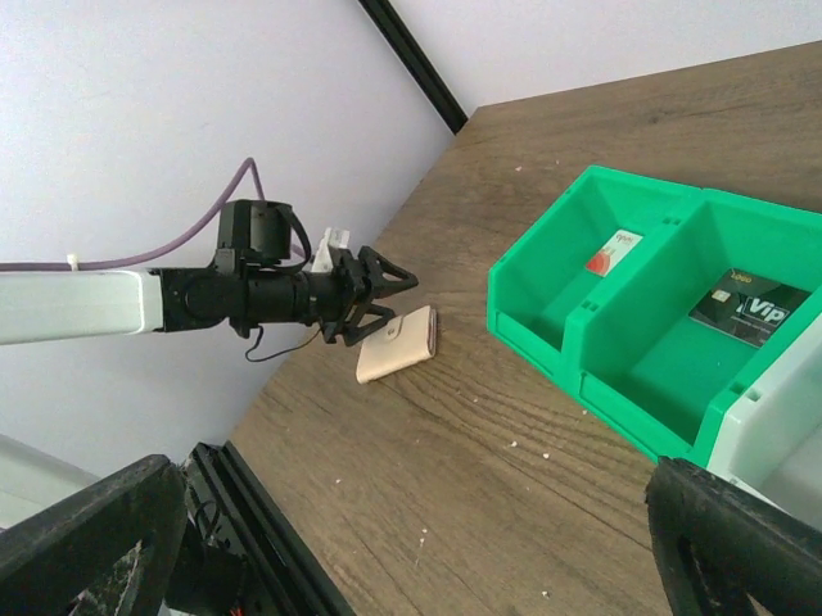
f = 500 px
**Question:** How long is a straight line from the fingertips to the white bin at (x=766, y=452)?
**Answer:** About 289 millimetres

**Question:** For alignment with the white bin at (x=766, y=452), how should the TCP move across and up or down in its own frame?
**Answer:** Right: 205 millimetres / down: 128 millimetres

